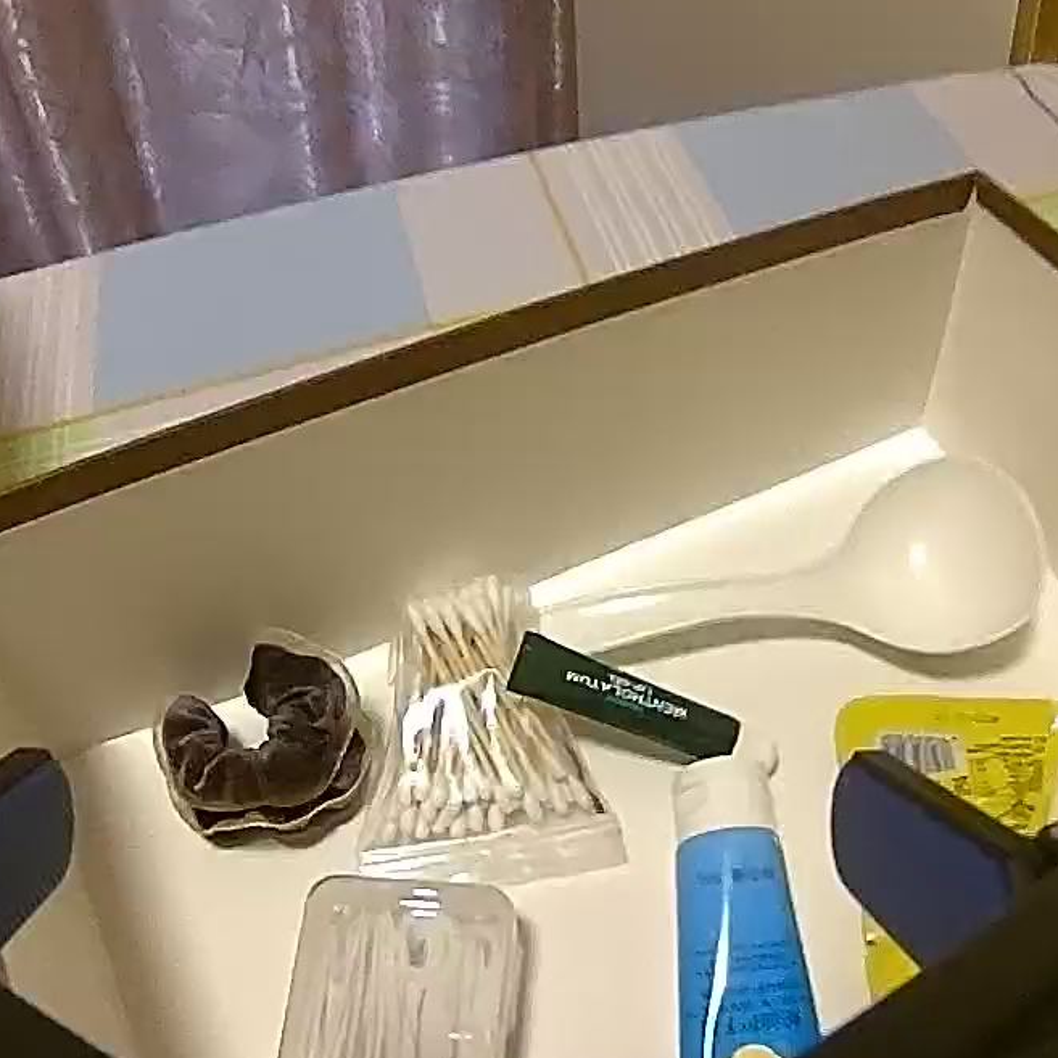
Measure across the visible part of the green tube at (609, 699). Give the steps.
True size: about 7.1 cm
Edge pixels: (513, 658), (731, 753)
Apparent size = sqrt((731 - 513)^2 + (753 - 658)^2) = 238 px
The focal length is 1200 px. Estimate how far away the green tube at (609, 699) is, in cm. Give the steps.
Depth = focal length * true size / apparent size = 1200 * 7.1 / 238 = 35.8 cm
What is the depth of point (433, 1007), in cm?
28.8
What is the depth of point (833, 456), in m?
0.428
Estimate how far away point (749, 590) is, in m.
0.374
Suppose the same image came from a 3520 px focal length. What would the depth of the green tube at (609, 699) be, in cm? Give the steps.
Depth = focal length * true size / apparent size = 3520 * 7.1 / 238 = 105.0 cm
